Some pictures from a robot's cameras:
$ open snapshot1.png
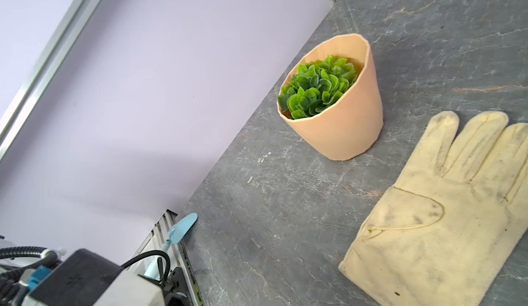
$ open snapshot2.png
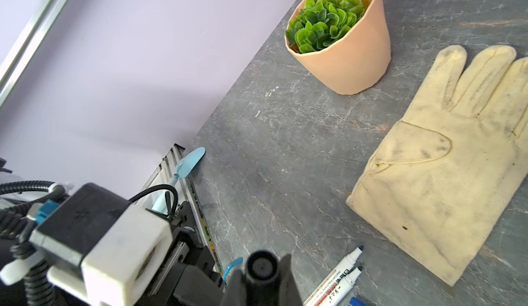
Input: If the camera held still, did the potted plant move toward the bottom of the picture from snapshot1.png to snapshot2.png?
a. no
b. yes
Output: a
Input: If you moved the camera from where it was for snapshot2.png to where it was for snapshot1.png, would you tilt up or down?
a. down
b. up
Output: b
